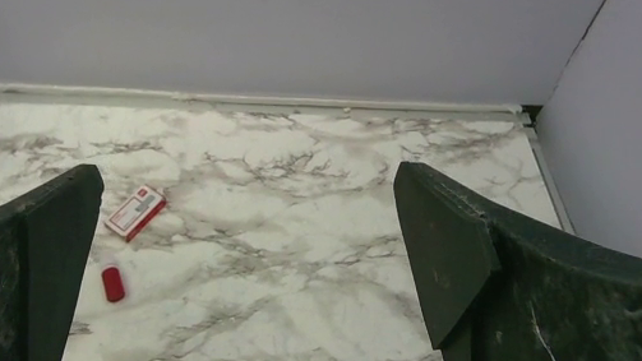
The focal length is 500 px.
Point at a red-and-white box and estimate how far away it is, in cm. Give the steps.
Location: (147, 203)
Edge pixels: (116, 231), (156, 191)
Apparent size = sqrt((156 - 116)^2 + (231 - 191)^2) = 57 px
Actual size ≈ 6.7 cm
Depth = focal length * actual size / apparent size = 500 * 6.7 / 57 = 58.8 cm
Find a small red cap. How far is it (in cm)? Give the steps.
Location: (112, 281)
Edge pixels: (110, 266), (117, 301)
Apparent size = sqrt((117 - 110)^2 + (301 - 266)^2) = 36 px
Actual size ≈ 3.9 cm
Depth = focal length * actual size / apparent size = 500 * 3.9 / 36 = 54.2 cm
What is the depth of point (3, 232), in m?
0.094
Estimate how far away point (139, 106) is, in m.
0.753
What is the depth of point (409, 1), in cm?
64.4
